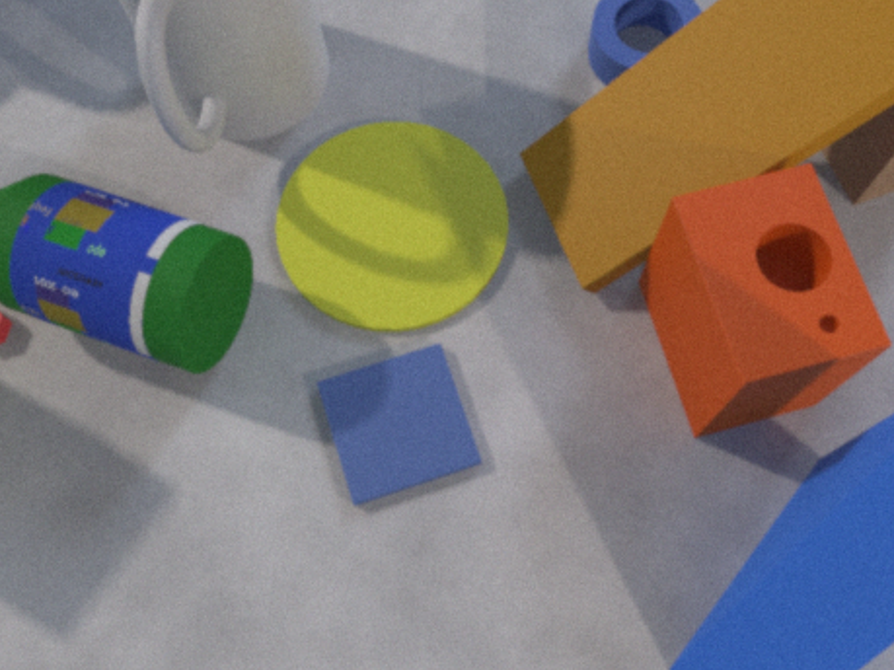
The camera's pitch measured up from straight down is 22 degrees.
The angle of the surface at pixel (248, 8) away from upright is 0 degrees.
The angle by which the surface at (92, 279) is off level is 29 degrees.
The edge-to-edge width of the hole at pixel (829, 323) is 0.3 in.
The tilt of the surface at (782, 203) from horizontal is 0 degrees.
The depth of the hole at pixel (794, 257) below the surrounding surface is 0.9 in.
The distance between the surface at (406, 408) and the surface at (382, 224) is 3.4 in.
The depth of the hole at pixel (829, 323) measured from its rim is 0.2 in.
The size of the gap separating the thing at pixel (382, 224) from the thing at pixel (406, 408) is 0.4 in.
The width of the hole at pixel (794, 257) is 1.1 in.
